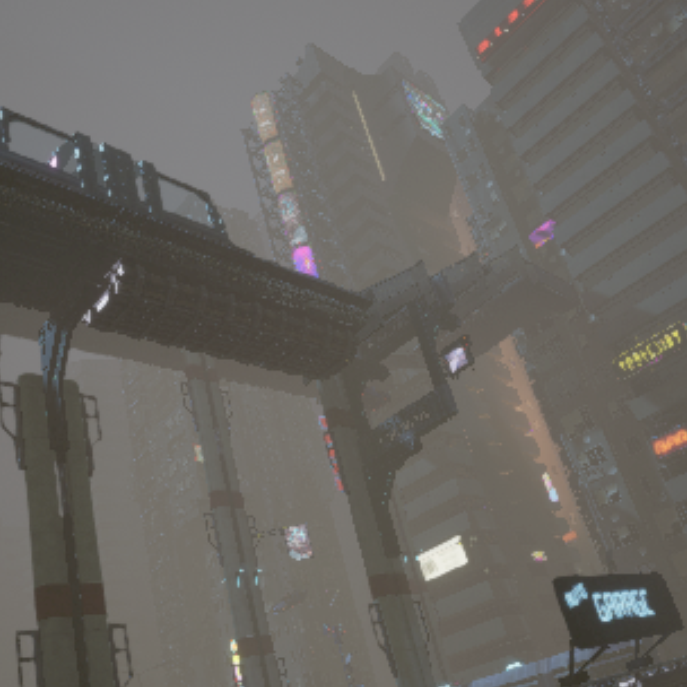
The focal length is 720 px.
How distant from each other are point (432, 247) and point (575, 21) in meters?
27.5

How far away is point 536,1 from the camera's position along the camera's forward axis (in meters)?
61.5

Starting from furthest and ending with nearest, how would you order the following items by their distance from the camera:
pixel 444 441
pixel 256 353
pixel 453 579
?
pixel 444 441 > pixel 453 579 > pixel 256 353

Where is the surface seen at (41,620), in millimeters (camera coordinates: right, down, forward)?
(-9541, 8809, 21976)

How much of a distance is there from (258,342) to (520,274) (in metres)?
25.7

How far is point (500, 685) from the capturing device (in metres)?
41.0

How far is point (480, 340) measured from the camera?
5682cm

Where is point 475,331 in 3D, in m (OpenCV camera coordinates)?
(10.08, -0.64, 55.42)

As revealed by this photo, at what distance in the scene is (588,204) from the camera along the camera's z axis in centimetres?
5491

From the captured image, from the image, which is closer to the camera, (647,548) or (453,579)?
(647,548)

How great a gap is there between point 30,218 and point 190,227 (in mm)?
6120

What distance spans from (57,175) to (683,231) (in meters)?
40.4

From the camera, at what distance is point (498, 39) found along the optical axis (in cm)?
6361

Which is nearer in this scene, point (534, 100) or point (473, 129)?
point (534, 100)

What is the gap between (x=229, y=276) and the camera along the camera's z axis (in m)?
28.4

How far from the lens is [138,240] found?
25.8 m

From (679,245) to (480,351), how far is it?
53.3ft

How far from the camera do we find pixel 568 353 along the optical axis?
180 ft

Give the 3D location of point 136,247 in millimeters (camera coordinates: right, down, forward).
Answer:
(-7088, -3125, 25731)

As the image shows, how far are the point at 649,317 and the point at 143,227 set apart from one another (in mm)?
36416

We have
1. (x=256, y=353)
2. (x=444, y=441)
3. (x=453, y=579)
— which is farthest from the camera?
(x=444, y=441)

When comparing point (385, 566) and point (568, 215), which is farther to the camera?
point (568, 215)

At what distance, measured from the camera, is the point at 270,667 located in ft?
127
